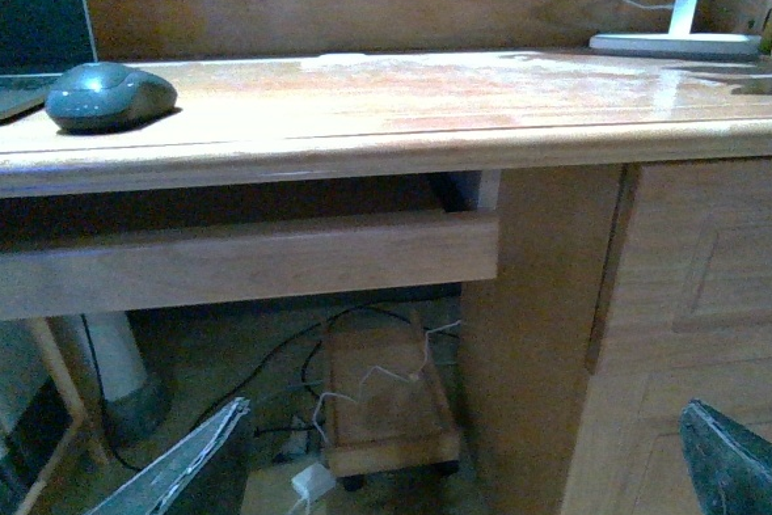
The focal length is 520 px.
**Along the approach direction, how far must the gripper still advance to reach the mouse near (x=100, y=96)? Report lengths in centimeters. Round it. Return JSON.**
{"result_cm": 26}

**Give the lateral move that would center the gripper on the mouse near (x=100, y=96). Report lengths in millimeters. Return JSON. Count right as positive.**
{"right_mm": -207}

